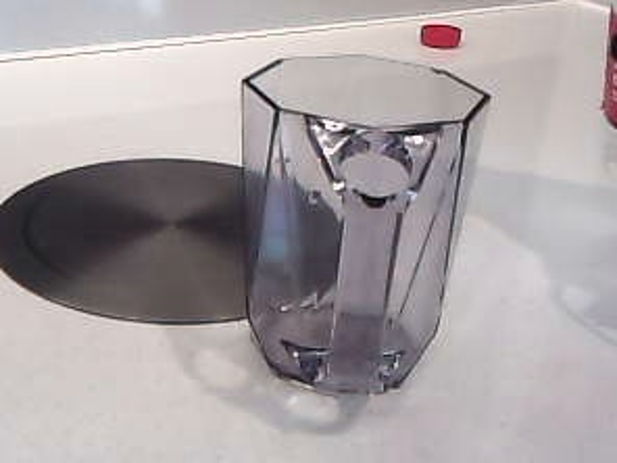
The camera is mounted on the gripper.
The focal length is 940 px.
the point at <324, 161>–the small red cap @ <438, 34> distance: 52.2 cm
dark round disc pixel: <119, 238>
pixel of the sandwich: No sandwich in this image
